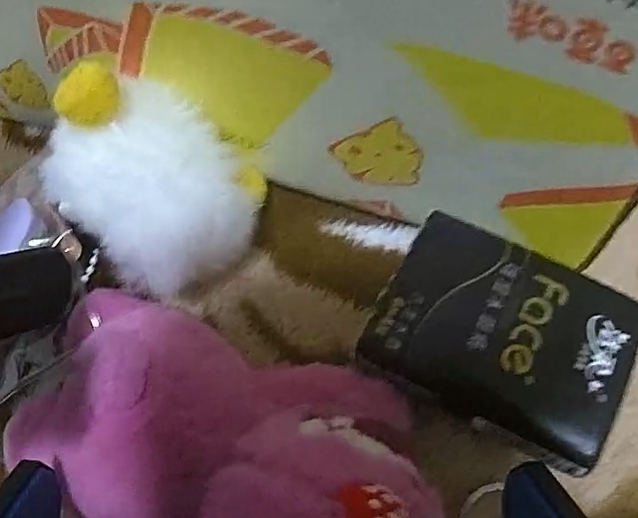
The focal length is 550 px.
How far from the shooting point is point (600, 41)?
0.083 meters

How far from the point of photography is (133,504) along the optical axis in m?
0.096

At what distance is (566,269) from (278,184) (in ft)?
0.303

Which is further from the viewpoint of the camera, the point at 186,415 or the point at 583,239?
the point at 583,239

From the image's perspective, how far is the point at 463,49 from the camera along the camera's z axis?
0.321 ft

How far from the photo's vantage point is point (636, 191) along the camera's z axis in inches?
4.36

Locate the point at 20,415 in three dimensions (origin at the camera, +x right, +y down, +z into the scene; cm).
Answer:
(-7.8, 4.0, 12.3)

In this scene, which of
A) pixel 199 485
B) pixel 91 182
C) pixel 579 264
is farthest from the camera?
pixel 579 264

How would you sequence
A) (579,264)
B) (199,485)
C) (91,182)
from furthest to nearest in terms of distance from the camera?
(579,264) → (91,182) → (199,485)

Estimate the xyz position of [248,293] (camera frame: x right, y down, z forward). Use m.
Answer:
(-0.021, 0.010, 0.158)

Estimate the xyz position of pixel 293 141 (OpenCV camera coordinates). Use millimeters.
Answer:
(-7, -32, 146)

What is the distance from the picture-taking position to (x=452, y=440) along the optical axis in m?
0.132

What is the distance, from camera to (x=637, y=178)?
107 mm

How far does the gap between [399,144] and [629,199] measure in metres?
0.058

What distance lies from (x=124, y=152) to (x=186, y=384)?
0.056 m

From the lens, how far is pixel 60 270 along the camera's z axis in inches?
4.77

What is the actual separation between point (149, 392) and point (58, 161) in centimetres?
6.3

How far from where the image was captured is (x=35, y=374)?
13.2 centimetres

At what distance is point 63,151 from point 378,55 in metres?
0.077

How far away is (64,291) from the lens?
0.122 meters

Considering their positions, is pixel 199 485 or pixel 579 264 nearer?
pixel 199 485

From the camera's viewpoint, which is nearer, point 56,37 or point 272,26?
point 272,26

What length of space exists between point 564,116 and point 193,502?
0.107m
